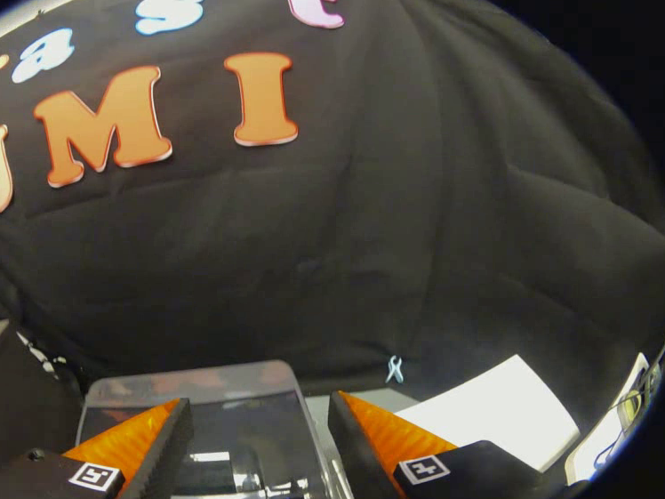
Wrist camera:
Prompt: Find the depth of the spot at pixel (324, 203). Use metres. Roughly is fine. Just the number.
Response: 0.86

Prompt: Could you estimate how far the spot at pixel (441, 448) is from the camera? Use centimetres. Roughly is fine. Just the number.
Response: 8

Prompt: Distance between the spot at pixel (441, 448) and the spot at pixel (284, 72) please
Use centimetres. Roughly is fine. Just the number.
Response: 87

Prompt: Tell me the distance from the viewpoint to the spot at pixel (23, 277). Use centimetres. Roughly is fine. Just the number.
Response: 59

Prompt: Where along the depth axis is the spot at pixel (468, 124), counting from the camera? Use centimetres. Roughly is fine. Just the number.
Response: 75

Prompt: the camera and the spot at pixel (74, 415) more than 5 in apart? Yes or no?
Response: Yes.

